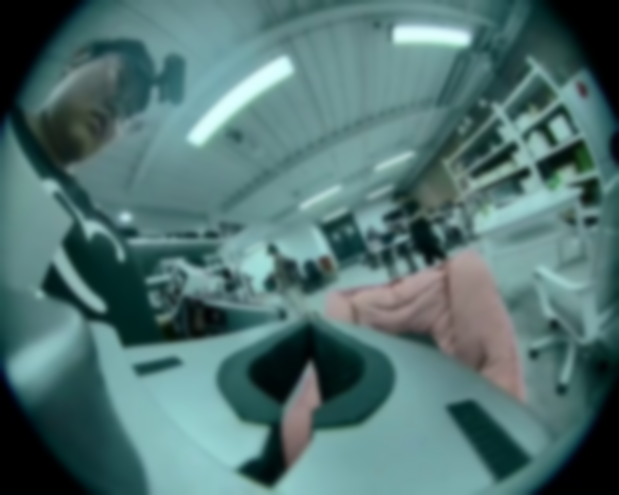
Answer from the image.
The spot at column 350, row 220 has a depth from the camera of 16 ft.
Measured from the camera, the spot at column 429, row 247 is 7 ft away.
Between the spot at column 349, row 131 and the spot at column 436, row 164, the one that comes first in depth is the spot at column 349, row 131.
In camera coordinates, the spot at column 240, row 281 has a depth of 8 ft.
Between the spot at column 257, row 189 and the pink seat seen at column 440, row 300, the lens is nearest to the pink seat seen at column 440, row 300.
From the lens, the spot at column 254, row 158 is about 7 ft away.
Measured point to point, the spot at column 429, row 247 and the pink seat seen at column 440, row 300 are 8 ft apart.
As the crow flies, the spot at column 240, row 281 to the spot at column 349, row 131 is 11 ft.
